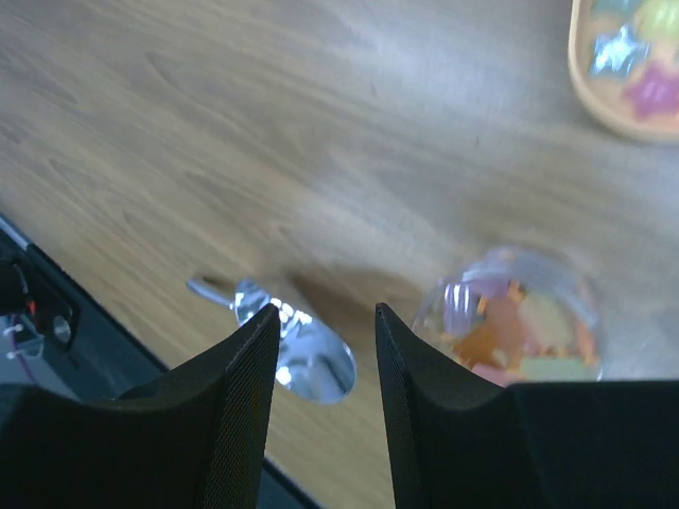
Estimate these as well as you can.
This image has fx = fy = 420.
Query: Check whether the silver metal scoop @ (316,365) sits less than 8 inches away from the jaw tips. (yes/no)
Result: Yes
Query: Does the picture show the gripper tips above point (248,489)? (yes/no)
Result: Yes
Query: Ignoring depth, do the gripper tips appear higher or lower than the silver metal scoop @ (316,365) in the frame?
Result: Higher
